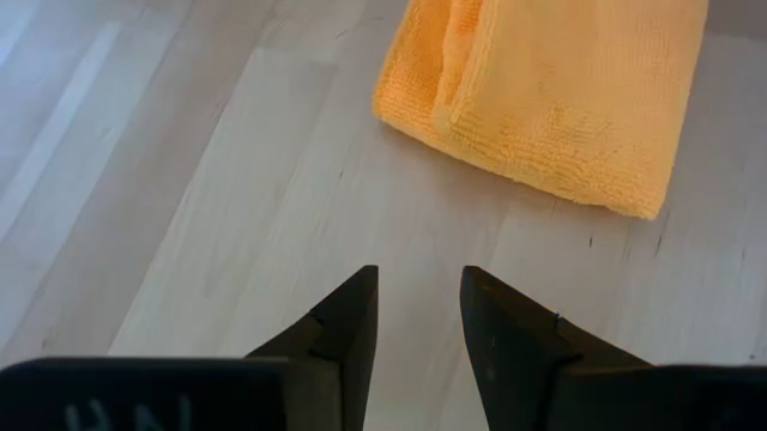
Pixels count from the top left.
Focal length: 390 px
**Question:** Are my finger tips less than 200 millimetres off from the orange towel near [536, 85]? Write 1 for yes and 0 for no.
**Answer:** 1

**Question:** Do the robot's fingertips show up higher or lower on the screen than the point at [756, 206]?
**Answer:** lower

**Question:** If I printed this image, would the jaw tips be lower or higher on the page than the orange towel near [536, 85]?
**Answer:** lower

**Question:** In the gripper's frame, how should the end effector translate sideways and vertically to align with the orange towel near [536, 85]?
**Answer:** right by 45 millimetres and up by 53 millimetres

